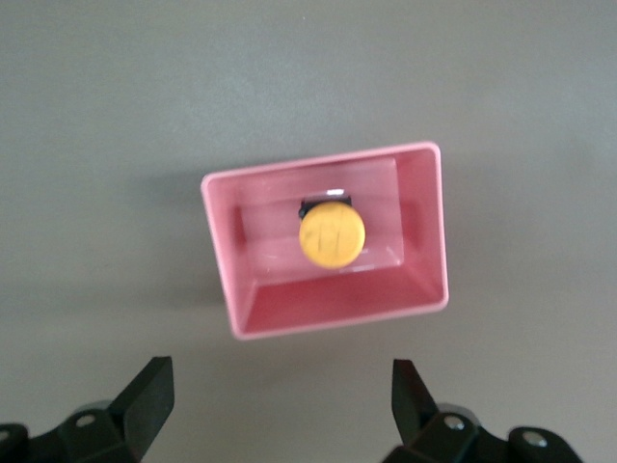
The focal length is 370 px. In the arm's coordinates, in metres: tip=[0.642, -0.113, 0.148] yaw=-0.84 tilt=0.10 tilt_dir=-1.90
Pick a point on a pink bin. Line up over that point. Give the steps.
Pink bin: pixel (277, 293)
Spot straight below the gripper: (287, 271)
Error right in the picture ≈ -0.008 m
Error up in the picture ≈ -0.014 m
Picture right, in the arm's axes = (cos(yaw), sin(yaw)) = (cos(-0.84), sin(-0.84)) = (0.667, -0.745)
Picture up, in the arm's axes = (-sin(yaw), cos(yaw)) = (0.745, 0.667)
Move = error right * picture right + error up * picture up = -0.008 * (0.667, -0.745) + (-0.014) * (0.745, 0.667) = (-0.016, -0.003) m
New position = tip + move = (0.642, -0.113) + (-0.016, -0.003) = (0.626, -0.116) m
Length of the move = sqrt((-0.016)^2 + (-0.003)^2) = 0.016 m
Lined up already (within 0.02 m)? 0.016 < 0.02, so yes
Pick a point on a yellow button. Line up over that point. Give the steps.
Yellow button: pixel (333, 235)
Spot straight below the gripper: (287, 271)
Error right in the picture ≈ 0.028 m
Error up in the picture ≈ 0.045 m
Picture right, in the arm's axes = (cos(yaw), sin(yaw)) = (cos(-0.84), sin(-0.84)) = (0.667, -0.745)
Picture up, in the arm's axes = (-sin(yaw), cos(yaw)) = (0.745, 0.667)
Move = error right * picture right + error up * picture up = 0.028 * (0.667, -0.745) + 0.045 * (0.745, 0.667) = (0.052, 0.009) m
New position = tip + move = (0.642, -0.113) + (0.052, 0.009) = (0.694, -0.104) m
Length of the move = sqrt(0.052^2 + 0.009^2) = 0.053 m
Lined up already (within 0.02 m)? 0.053 >= 0.02, so no
